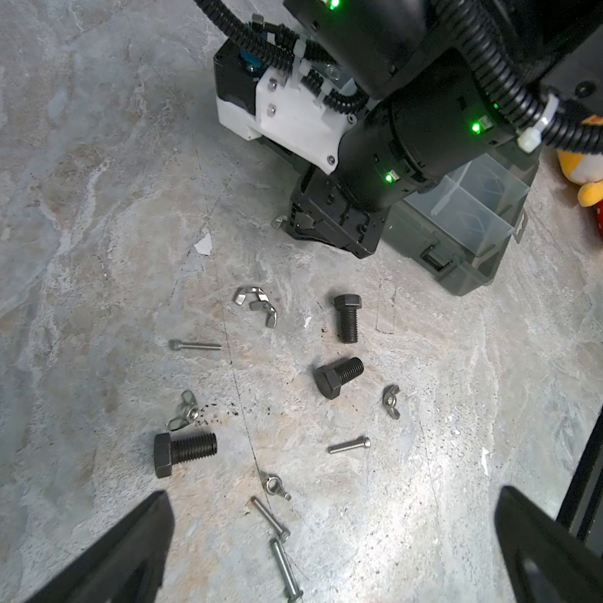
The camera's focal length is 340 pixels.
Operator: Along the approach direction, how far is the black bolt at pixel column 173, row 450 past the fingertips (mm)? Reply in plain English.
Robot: In the pointing direction, the distance still to close between the jaws and the black bolt at pixel column 173, row 450 is 104 mm.
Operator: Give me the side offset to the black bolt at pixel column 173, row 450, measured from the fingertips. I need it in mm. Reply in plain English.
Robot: The horizontal offset in the image from the tool tip to the black bolt at pixel column 173, row 450 is 112 mm left.
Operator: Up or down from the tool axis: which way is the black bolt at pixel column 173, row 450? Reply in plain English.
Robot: In the gripper frame, the vertical direction toward the black bolt at pixel column 173, row 450 is down.
